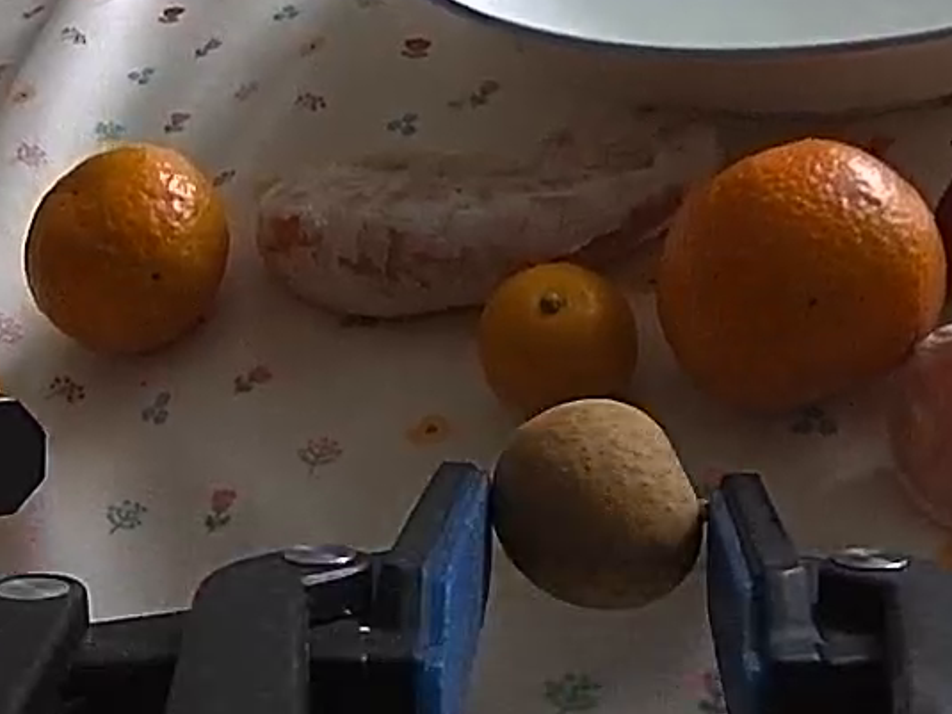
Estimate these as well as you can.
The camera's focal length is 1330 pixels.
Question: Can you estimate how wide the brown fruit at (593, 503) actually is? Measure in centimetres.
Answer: 2.0 cm

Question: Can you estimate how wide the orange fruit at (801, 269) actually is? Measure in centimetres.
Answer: 4.2 cm

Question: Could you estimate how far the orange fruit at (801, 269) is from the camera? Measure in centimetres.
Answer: 18.3 cm

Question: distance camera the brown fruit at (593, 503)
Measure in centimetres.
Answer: 13.1 cm

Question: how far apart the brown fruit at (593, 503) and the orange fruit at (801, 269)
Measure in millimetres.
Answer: 62 mm

